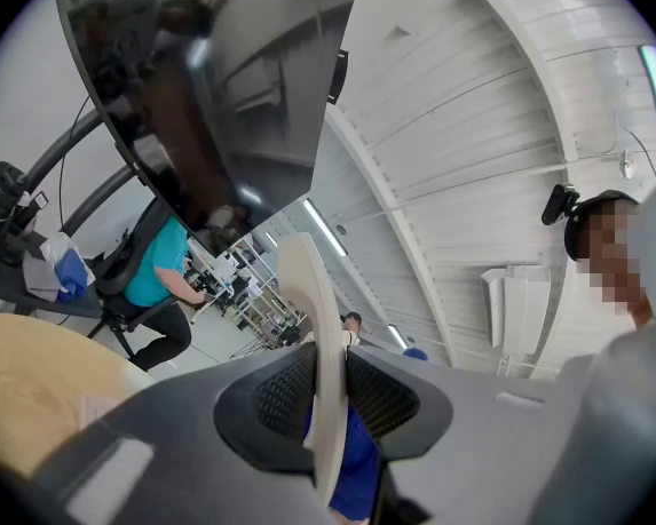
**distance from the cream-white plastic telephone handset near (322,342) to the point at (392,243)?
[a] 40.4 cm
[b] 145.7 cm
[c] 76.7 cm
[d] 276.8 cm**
d

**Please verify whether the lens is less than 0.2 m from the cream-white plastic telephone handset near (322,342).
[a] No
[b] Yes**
b

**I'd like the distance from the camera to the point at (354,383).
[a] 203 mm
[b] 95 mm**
b

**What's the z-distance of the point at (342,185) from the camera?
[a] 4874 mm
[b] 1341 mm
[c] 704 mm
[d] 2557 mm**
d

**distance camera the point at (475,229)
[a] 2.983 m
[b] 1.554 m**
b

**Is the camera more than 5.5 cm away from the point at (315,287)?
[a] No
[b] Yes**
b

